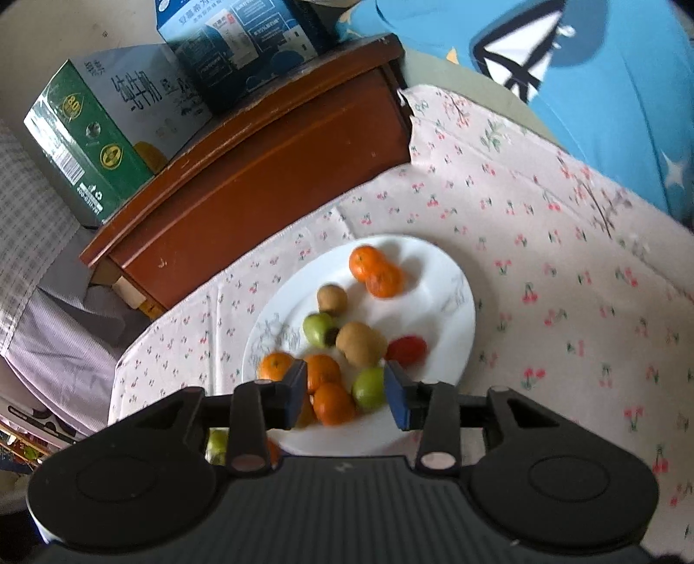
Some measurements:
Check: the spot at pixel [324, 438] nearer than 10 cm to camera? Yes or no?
no

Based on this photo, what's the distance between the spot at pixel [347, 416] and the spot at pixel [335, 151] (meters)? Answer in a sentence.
The Euclidean distance from the spot at pixel [347, 416] to the spot at pixel [335, 151] measures 0.302 m.

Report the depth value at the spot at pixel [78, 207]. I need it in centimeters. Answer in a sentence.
Measured from the camera, the spot at pixel [78, 207] is 60.7 cm away.

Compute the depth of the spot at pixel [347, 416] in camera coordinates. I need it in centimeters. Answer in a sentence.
Looking through the camera, the spot at pixel [347, 416] is about 19.9 cm away.

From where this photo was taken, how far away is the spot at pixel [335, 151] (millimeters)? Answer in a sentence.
The camera sees the spot at pixel [335, 151] at a depth of 366 mm.

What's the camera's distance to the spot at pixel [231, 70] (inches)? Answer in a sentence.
Along the camera's viewing axis, the spot at pixel [231, 70] is 17.8 in out.

